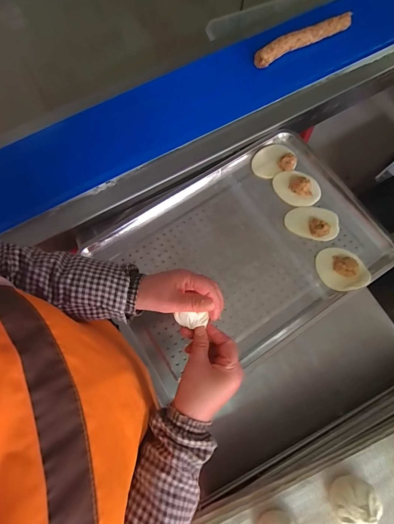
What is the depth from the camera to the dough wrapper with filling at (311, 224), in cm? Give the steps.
Edge pixels: (284, 217), (339, 229)
Actual size across the line of sight: about 12.2 cm
Size in pixels = sqrt((339 - 284)^2 + (229 - 217)^2) = 56 px
Focal length: about 300 px
Depth = focal length * actual size / size in pixels = 300 * 12.2 / 56 = 65.4 cm
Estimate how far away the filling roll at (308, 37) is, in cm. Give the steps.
Edge pixels: (253, 61), (352, 15)
Actual size across the line of sight: about 26.6 cm
Size in pixels = sqrt((352 - 253)^2 + (61 - 15)^2) = 109 px
Depth = focal length * actual size / size in pixels = 300 * 26.6 / 109 = 73.2 cm
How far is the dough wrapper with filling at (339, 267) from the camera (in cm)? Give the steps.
Edge pixels: (316, 271), (369, 272)
Actual size across the line of sight: about 10.9 cm
Size in pixels = sqrt((369 - 316)^2 + (272 - 271)^2) = 53 px
Depth = focal length * actual size / size in pixels = 300 * 10.9 / 53 = 61.7 cm
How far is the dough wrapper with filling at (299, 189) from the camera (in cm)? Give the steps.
Edge pixels: (273, 188), (320, 188)
Actual size across the line of sight: about 10.7 cm
Size in pixels = 320 - 273 = 47 px
Depth = focal length * actual size / size in pixels = 300 * 10.7 / 47 = 68.3 cm
